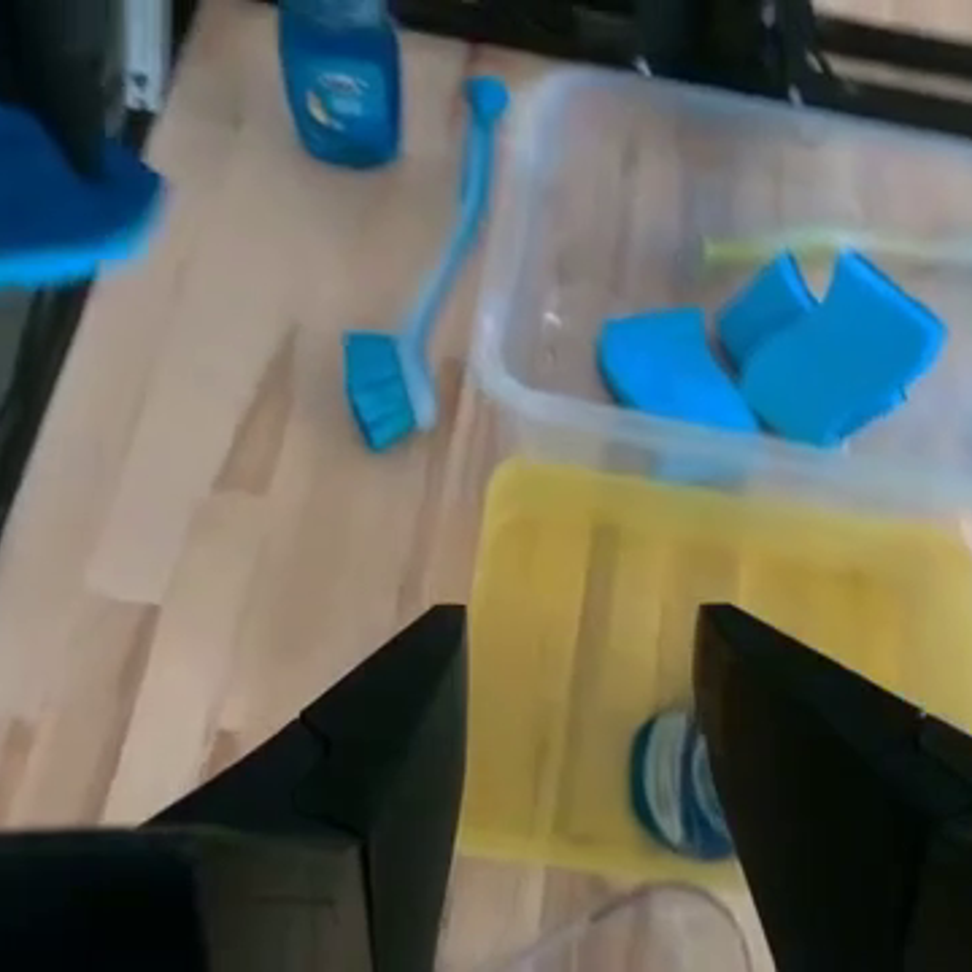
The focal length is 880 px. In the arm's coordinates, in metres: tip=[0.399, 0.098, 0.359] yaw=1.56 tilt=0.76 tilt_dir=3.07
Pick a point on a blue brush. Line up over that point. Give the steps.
Blue brush: pixel (390, 379)
Going straight down, the gripper lands at: (495, 802)
Gap right in the image: about -0.061 m
Gap up in the image: about 0.218 m
Image right, in the arm's axes = (cos(yaw), sin(yaw)) = (cos(1.56), sin(1.56)) = (0.011, 1.000)
Image up, in the arm's axes = (-sin(yaw), cos(yaw)) = (-1.000, 0.011)
Move = gap right * image right + gap up * image up = -0.061 * (0.011, 1.000) + 0.218 * (-1.000, 0.011) = (-0.219, -0.059) m
New position = tip + move = (0.399, 0.098) + (-0.219, -0.059) = (0.180, 0.039) m
Distance to move = sqrt((-0.219)^2 + (-0.059)^2) = 0.227 m
Lined up already (within 0.02 m)? 0.227 >= 0.02, so no
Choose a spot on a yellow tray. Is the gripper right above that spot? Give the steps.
Yellow tray: pixel (611, 552)
Going straight down, the gripper lands at: (495, 802)
Gap right in the image: about 0.065 m
Gap up in the image: about 0.134 m
Image right, in the arm's axes = (cos(yaw), sin(yaw)) = (cos(1.56), sin(1.56)) = (0.011, 1.000)
Image up, in the arm's axes = (-sin(yaw), cos(yaw)) = (-1.000, 0.011)
Move = gap right * image right + gap up * image up = 0.065 * (0.011, 1.000) + 0.134 * (-1.000, 0.011) = (-0.133, 0.066) m
New position = tip + move = (0.399, 0.098) + (-0.133, 0.066) = (0.266, 0.164) m
Distance to move = sqrt((-0.133)^2 + 0.066^2) = 0.148 m
Lined up (within 0.02 m)? 0.148 >= 0.02, so no
